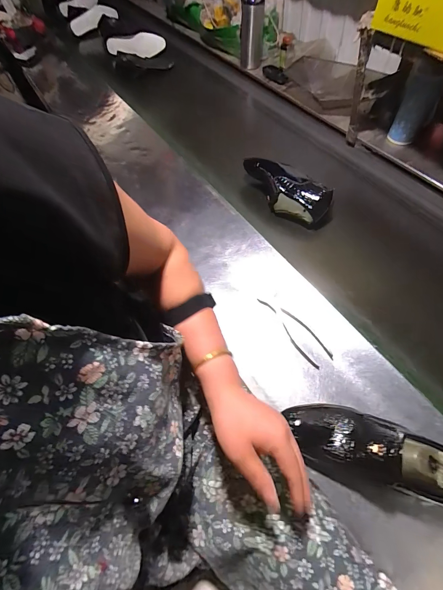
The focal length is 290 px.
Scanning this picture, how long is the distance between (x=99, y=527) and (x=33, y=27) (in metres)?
1.929

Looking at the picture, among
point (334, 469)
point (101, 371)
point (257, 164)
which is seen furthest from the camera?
point (257, 164)

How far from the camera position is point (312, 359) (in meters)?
0.520

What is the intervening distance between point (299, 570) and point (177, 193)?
752 mm

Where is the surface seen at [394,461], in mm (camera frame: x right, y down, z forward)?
(216, 205, 368)

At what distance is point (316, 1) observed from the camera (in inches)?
39.08

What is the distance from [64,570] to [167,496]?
0.104m

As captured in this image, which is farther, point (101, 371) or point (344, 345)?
point (344, 345)

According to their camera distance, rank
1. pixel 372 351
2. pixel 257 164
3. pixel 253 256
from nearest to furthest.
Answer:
1. pixel 372 351
2. pixel 253 256
3. pixel 257 164

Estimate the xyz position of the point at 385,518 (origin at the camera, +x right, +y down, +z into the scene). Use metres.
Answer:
(0.223, 0.303, 0.405)

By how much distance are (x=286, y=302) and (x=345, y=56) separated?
3.355ft

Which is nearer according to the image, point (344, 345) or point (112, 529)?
point (112, 529)

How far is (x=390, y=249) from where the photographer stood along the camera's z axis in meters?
0.679

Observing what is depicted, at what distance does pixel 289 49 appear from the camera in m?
1.004

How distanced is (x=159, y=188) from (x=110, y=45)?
0.873 meters

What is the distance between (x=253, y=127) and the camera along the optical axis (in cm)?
105.1

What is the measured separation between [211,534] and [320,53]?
132.4 cm

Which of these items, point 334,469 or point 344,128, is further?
point 344,128

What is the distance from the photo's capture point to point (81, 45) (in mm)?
1431

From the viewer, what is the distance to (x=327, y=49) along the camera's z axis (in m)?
0.947

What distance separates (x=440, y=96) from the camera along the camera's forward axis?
0.744m

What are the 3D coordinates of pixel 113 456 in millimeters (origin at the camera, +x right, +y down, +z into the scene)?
(-85, 127, 238)

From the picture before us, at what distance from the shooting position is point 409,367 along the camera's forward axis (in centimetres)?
53.4
